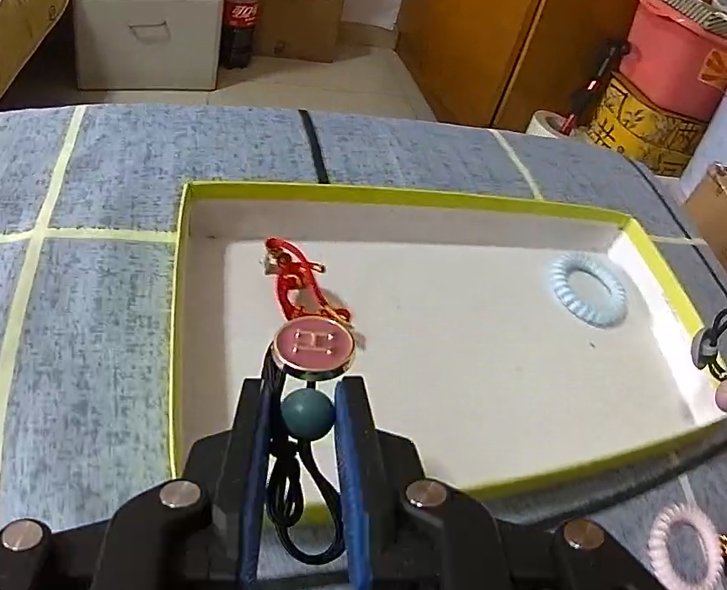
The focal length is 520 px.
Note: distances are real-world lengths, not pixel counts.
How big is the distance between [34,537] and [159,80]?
4.454 ft

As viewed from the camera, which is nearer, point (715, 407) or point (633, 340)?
point (715, 407)

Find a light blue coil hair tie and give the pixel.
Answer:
(587,288)

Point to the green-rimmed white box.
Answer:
[183,345]

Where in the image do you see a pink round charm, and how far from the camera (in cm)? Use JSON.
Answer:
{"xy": [312, 345], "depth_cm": 12.6}

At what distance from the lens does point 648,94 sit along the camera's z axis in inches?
35.98

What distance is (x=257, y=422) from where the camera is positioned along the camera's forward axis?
10.2 cm

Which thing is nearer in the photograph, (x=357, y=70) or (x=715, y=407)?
(x=715, y=407)

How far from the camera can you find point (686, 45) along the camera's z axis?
782mm

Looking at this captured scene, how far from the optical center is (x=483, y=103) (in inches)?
44.21

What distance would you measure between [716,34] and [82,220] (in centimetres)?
107.8

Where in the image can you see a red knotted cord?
(296, 277)

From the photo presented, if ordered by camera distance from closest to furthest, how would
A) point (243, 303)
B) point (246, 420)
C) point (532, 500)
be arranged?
point (246, 420) < point (532, 500) < point (243, 303)

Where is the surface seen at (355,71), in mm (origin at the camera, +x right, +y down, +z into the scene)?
(-12, -700, 1522)

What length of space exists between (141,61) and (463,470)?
4.217 feet

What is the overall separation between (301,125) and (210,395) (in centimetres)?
20.5

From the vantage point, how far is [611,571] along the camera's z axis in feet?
0.207

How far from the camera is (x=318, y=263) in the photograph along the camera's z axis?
25.0cm

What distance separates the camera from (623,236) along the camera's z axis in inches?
12.32

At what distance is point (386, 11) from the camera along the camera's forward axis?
1.610 meters

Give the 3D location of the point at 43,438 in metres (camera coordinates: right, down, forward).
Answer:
(-0.116, 0.056, 0.160)
